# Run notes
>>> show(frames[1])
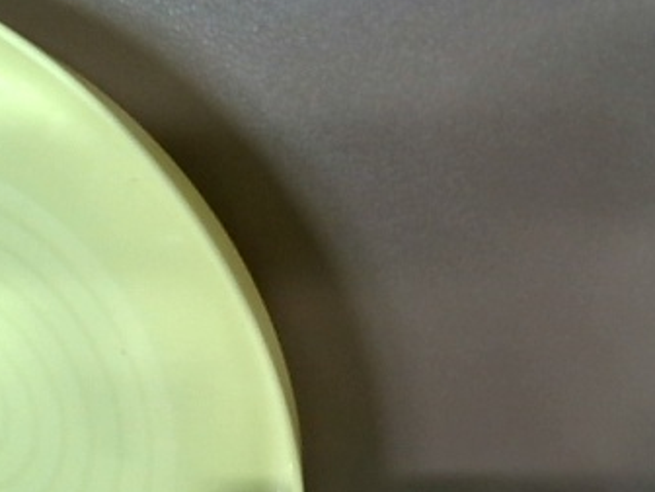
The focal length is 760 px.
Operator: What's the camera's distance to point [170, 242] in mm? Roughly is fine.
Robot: Approx. 137 mm.
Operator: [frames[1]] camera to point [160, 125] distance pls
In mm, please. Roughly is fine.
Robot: Approx. 141 mm.
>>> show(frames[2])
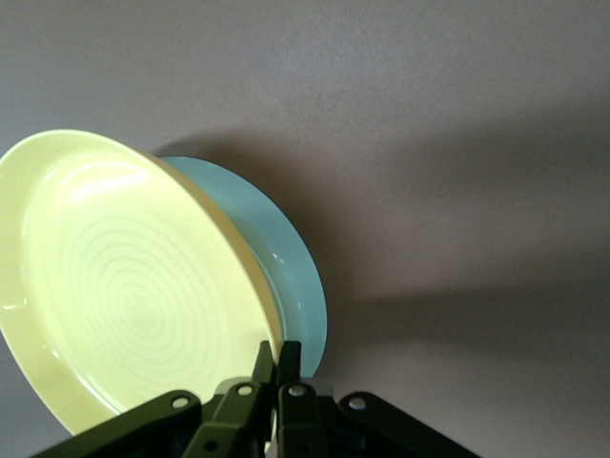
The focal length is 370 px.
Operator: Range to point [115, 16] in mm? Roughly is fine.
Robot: Approx. 196 mm.
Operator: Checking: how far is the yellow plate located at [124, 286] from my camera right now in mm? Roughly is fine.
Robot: Approx. 195 mm.
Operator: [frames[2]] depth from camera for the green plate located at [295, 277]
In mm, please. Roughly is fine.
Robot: Approx. 192 mm.
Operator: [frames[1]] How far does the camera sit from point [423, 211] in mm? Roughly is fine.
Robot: Approx. 130 mm.
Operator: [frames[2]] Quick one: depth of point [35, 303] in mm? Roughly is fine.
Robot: Approx. 218 mm.
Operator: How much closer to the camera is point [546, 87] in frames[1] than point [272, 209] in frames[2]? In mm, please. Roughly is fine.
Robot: 75 mm.
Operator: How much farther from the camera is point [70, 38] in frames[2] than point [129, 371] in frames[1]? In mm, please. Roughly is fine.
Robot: 59 mm.
